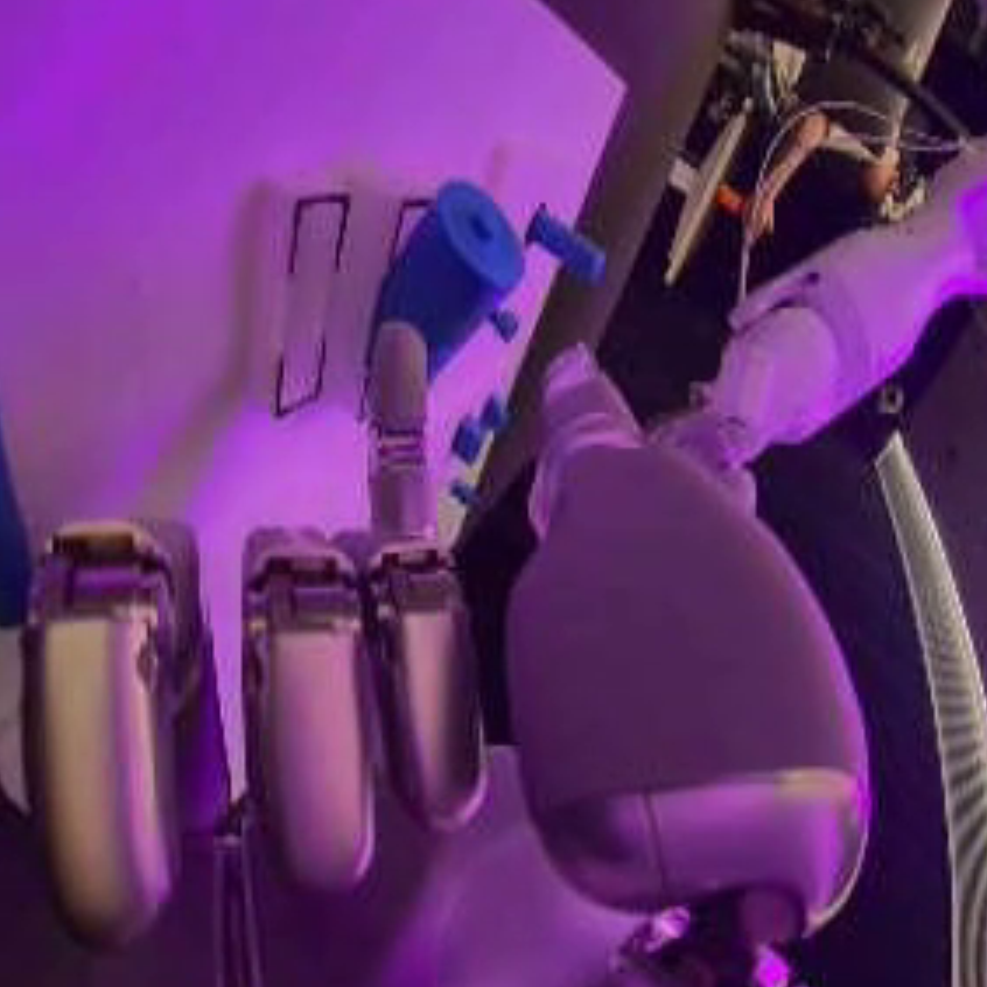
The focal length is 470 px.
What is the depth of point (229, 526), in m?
0.152
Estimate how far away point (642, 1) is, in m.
0.228
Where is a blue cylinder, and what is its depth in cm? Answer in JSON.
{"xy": [460, 257], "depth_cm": 12.1}
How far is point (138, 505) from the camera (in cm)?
11.0
